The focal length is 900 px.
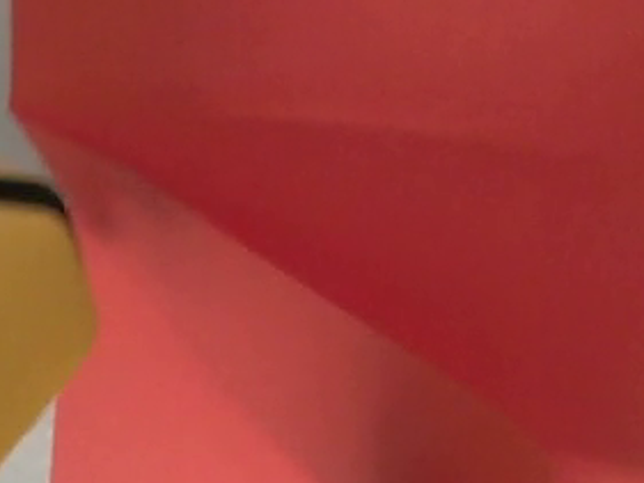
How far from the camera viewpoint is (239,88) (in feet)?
0.412

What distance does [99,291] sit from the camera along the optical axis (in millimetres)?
146

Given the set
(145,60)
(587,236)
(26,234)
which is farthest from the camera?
(145,60)

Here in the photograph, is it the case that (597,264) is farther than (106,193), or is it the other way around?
(106,193)

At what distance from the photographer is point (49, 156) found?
14.5 centimetres

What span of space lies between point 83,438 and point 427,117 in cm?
8.4

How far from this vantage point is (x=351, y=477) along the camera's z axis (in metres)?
0.130

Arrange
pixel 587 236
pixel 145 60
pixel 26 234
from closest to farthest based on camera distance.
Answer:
pixel 26 234 → pixel 587 236 → pixel 145 60

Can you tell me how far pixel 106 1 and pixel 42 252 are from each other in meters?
0.059

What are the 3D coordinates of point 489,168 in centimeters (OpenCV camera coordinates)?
(2.1, -0.9, 11.1)

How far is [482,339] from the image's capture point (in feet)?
0.381

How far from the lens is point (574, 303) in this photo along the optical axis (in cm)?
10.9

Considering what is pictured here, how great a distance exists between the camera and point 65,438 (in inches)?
6.19

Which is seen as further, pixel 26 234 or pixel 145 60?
pixel 145 60

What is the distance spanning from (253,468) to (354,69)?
63 mm

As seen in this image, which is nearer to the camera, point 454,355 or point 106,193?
point 454,355

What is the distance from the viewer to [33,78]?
5.64 inches

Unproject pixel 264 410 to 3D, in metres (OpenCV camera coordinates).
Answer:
(-0.009, 0.025, 0.135)

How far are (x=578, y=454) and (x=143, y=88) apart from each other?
0.261 ft

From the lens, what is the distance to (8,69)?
0.477 feet

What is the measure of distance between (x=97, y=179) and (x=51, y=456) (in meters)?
0.053

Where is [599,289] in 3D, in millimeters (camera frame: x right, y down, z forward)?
(33, 6, 108)
